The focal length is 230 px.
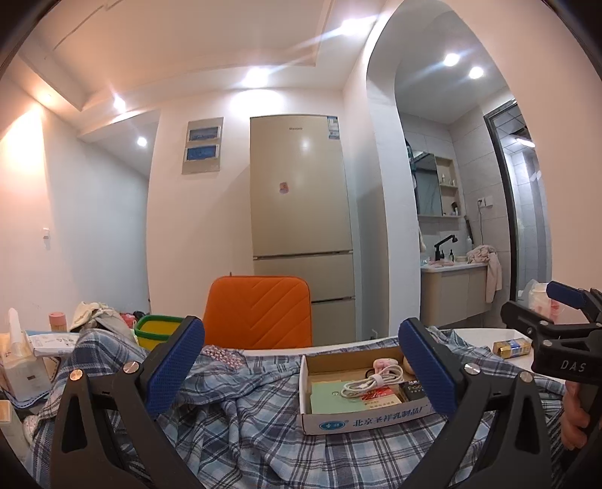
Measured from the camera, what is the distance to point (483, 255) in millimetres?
1405

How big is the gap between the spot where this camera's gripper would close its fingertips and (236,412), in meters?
0.238

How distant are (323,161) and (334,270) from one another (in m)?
0.596

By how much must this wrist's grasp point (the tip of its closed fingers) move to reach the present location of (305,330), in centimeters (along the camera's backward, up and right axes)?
(-44.3, -17.1, 1.6)

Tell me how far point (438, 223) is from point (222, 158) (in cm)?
193.6

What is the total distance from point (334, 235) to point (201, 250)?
994mm

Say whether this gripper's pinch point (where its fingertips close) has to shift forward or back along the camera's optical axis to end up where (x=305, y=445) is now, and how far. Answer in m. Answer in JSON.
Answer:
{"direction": "forward", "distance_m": 0.075}

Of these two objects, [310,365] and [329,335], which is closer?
[310,365]

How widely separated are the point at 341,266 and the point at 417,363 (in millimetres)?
1118

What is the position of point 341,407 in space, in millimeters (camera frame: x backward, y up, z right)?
(-245, -201, 54)

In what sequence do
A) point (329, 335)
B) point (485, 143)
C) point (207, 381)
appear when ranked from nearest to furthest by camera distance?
1. point (207, 381)
2. point (329, 335)
3. point (485, 143)

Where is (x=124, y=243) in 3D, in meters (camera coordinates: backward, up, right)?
(-2.602, 0.106, -2.488)

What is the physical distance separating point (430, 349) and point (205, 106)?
2211 mm

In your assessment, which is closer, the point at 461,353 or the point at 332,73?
the point at 461,353

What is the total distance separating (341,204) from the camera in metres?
1.207

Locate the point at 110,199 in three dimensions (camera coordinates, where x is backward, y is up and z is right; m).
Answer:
(-2.306, 0.700, -2.566)

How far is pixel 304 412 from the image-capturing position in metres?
0.231

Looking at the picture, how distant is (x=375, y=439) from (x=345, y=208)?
1117mm

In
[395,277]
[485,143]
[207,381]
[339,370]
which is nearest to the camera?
[207,381]

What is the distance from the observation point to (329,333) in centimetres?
117.2

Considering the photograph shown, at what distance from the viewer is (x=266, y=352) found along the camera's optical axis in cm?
52.8

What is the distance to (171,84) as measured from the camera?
4.587 ft

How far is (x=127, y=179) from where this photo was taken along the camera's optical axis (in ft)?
8.619

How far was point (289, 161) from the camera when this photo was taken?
118.0 centimetres

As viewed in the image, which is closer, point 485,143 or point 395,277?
point 395,277

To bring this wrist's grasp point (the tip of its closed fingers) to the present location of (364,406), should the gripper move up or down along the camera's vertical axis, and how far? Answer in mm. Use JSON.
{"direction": "down", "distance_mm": 164}

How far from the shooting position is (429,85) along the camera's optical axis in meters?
1.373
